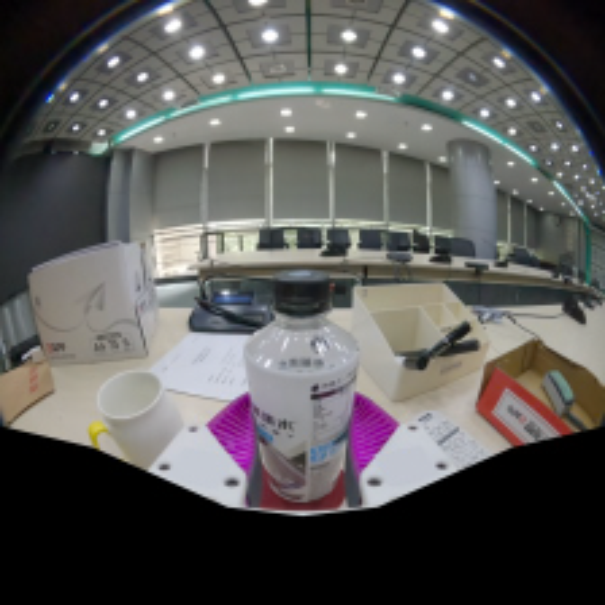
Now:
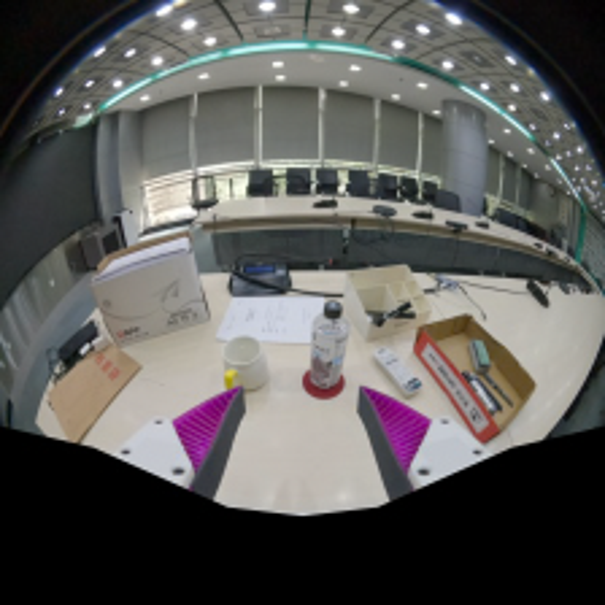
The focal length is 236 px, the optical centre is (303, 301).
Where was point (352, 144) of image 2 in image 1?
[362, 201]
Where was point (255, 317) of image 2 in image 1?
[207, 359]
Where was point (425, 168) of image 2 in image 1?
[436, 223]
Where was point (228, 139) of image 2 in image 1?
[239, 194]
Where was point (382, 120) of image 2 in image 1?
[390, 174]
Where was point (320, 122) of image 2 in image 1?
[330, 179]
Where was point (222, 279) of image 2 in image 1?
[186, 312]
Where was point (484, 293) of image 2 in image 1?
[529, 320]
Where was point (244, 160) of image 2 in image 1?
[255, 218]
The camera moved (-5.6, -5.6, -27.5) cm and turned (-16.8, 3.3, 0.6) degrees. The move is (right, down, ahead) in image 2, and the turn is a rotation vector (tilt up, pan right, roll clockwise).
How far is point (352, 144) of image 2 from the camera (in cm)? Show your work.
Match in image 1: (362, 201)
Lens distortion: too large to triangulate
Depth ≈ 443.5 cm
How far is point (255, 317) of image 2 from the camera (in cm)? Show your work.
Match in image 1: (207, 359)
Lens distortion: too large to triangulate
Depth ≈ 66.8 cm
